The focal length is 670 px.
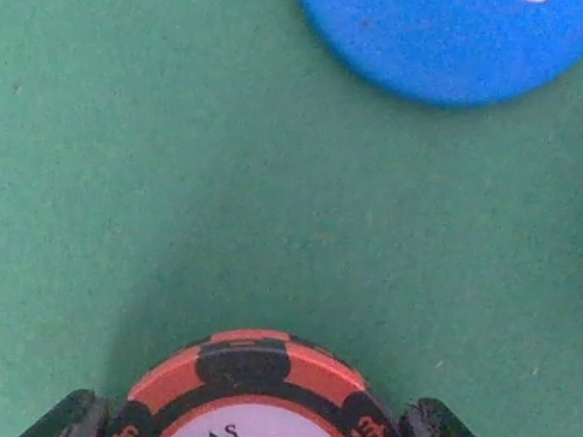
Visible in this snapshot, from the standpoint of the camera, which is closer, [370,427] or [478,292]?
[370,427]

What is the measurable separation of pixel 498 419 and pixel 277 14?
6.9cm

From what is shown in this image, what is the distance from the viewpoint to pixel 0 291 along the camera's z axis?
0.097 m

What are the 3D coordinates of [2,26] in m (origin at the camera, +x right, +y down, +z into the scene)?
(-0.042, -0.028, 0.093)

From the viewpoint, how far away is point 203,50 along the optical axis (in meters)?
0.095

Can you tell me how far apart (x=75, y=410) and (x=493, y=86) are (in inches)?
2.73

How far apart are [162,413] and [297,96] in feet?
0.155

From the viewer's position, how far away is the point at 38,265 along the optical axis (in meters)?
0.097

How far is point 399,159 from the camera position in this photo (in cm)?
9.8

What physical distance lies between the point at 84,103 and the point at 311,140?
1.32 inches

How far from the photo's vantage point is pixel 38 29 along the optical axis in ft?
0.307

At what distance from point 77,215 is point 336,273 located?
0.039 m

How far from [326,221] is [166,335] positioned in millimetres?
29

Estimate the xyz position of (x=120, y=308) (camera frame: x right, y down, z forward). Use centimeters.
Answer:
(-2.5, 1.3, 9.8)

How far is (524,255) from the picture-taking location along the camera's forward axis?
0.331 feet

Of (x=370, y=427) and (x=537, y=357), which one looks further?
(x=537, y=357)

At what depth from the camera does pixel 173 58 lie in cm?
9.5

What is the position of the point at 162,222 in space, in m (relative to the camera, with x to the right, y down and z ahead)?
(-0.019, 0.001, 0.097)

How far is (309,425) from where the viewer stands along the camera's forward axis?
0.264 ft

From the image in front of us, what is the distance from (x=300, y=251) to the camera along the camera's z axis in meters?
0.099
